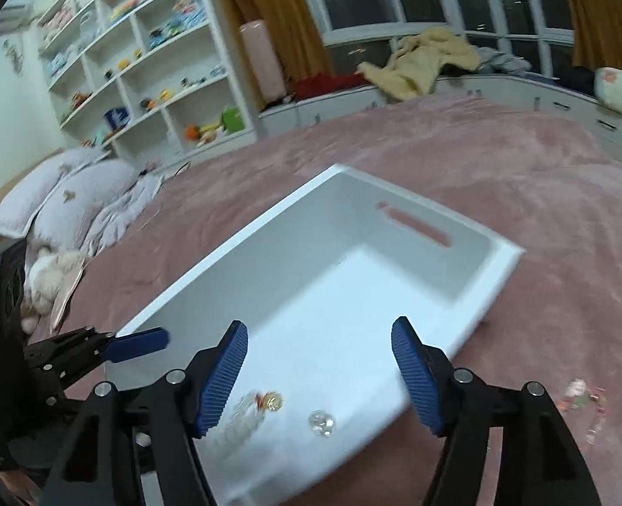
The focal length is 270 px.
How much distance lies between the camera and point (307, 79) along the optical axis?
1498 millimetres

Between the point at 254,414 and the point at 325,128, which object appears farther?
the point at 325,128

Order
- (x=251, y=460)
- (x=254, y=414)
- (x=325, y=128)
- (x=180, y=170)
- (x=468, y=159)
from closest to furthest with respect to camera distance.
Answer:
(x=251, y=460)
(x=254, y=414)
(x=468, y=159)
(x=325, y=128)
(x=180, y=170)

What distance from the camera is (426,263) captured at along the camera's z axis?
22.2 centimetres

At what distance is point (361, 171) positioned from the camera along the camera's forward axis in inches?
15.87

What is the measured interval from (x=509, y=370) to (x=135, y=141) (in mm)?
1650

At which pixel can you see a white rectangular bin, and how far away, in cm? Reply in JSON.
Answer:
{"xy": [234, 251], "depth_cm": 21.6}

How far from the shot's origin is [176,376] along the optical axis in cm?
7.5

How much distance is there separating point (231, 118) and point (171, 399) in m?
1.268

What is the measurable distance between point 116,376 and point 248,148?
100.5 centimetres

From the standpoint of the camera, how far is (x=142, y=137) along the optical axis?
3.737ft

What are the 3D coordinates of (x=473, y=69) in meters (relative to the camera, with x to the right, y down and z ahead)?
(1.077, -1.241, 1.229)

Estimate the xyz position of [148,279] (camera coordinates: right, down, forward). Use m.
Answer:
(-0.289, 0.046, 0.411)

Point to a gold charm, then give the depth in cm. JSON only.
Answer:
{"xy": [272, 402], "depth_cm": 21.3}

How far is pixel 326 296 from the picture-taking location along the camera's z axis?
0.908ft

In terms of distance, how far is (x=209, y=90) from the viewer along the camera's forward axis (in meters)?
1.038

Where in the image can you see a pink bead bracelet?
[582,399]

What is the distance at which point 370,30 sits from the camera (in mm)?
1516

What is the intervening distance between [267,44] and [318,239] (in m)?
1.647

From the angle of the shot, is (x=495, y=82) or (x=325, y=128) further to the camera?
(x=495, y=82)
